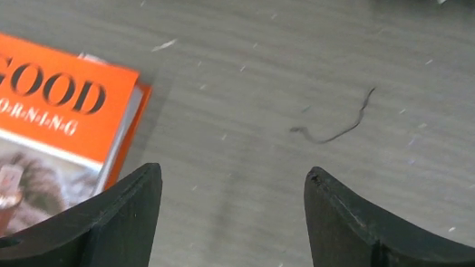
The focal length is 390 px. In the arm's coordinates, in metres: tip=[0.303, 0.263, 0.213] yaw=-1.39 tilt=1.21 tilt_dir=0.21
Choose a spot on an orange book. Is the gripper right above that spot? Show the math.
Orange book: at (23, 148)
Spot straight below the gripper: (256, 222)
Gap right in the picture ≈ -0.200 m
Gap up in the picture ≈ 0.062 m
Picture right, in the arm's axes = (cos(yaw), sin(yaw)) = (cos(-1.39), sin(-1.39)) = (0.180, -0.984)
Picture up, in the arm's axes = (-sin(yaw), cos(yaw)) = (0.984, 0.180)
Move = gap right × picture right + gap up × picture up = -0.200 × (0.180, -0.984) + 0.062 × (0.984, 0.180) = (0.025, 0.208) m
Target = tip + move = (0.303, 0.263) + (0.025, 0.208) = (0.328, 0.471) m
Length of the move = √(0.025² + 0.208²) = 0.209 m
Lined up (within 0.02 m)? 0.209 ≥ 0.02, so no
